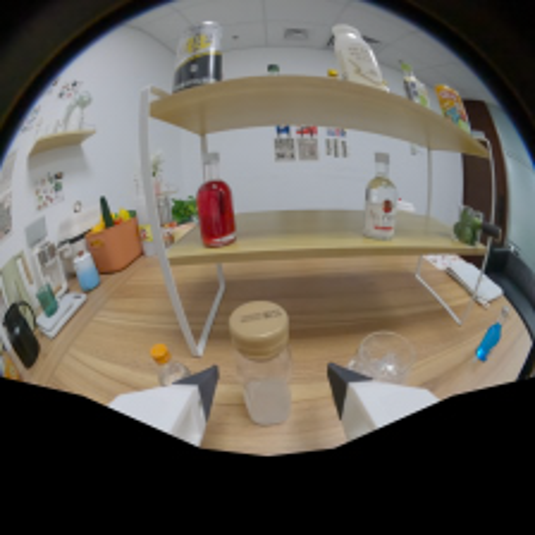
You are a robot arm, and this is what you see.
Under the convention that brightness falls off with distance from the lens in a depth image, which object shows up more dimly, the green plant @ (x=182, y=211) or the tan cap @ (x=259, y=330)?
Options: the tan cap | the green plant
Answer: the green plant
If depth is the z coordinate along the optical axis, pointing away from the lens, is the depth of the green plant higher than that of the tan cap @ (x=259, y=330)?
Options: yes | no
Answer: yes
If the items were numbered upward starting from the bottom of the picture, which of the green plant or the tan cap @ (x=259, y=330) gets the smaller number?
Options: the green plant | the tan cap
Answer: the tan cap
